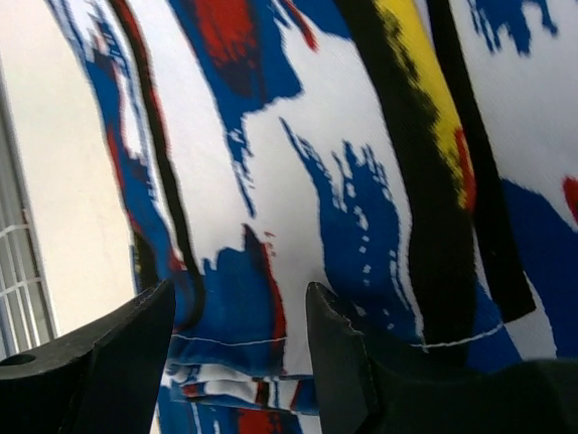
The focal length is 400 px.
(1) How much left-right adjustment before the fingers are lined up with the fabric at <290, 148> in centimeters? Just the number. Count left as positive.
Solution: -2.0
(2) How far in front of the tool tip does the fabric at <290, 148> sit along the approach axis, ignoring sideways offset in centimeters? Just the number.
Solution: 3.6
